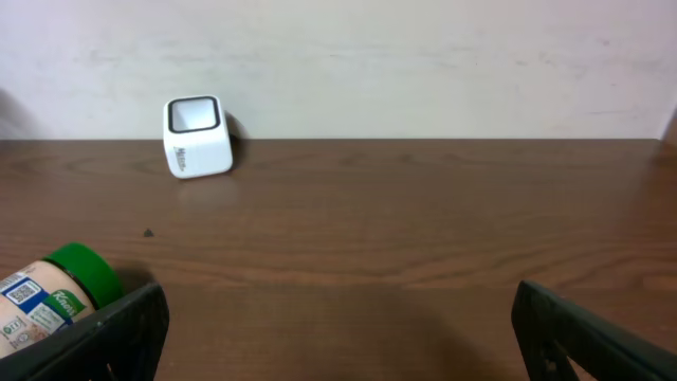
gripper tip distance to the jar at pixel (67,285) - 9.6 in.
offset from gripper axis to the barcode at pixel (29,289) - Left 8.1 in / down 3.3 in.
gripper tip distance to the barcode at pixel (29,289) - 9.7 in.
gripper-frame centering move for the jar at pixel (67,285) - Left 7.6 in / down 3.6 in.
